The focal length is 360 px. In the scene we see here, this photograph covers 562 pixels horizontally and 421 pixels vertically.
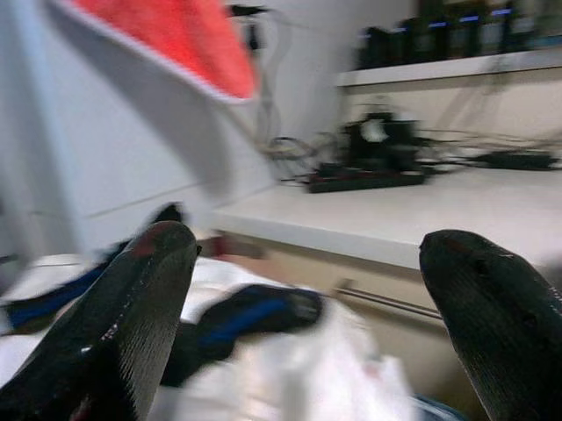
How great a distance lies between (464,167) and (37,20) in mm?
815

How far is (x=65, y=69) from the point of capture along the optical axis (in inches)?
16.47

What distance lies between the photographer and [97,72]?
44.6 cm

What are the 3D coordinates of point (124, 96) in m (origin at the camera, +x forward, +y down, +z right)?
(0.476, -0.145, -0.209)

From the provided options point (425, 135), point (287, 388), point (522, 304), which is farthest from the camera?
point (425, 135)

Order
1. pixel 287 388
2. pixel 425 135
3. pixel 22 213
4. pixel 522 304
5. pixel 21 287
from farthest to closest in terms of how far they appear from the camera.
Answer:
1. pixel 425 135
2. pixel 22 213
3. pixel 21 287
4. pixel 287 388
5. pixel 522 304

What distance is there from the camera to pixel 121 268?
0.069m

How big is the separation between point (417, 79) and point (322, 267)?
57.2 cm

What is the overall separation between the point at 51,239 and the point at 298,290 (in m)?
0.403

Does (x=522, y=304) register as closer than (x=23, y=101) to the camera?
Yes

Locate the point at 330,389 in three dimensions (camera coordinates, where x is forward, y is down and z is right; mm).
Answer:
(238, 124, 34)

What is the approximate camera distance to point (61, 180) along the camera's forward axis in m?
0.434

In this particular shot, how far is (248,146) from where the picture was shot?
0.721 metres

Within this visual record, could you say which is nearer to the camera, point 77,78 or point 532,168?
point 77,78

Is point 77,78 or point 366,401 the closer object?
point 366,401

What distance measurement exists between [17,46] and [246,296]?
39.0 cm

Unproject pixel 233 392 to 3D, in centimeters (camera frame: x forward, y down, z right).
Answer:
(21.5, 11.3, -2.9)

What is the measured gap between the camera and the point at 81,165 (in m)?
0.439

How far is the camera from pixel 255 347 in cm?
24.5

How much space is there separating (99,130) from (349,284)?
394mm

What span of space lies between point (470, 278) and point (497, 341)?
0.044 feet

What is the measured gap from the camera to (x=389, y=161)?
0.757 meters

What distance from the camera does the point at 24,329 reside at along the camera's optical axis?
28.6 centimetres
